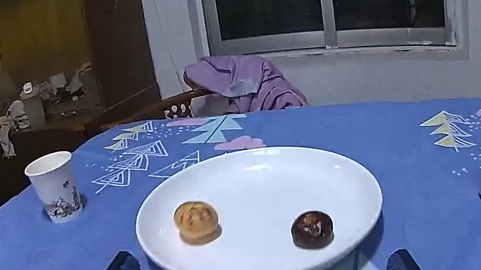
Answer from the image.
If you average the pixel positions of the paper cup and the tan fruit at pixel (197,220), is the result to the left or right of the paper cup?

right

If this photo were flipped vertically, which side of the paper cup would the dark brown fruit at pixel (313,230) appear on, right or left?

right

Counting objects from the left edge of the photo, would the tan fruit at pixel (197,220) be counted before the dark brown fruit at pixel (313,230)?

yes

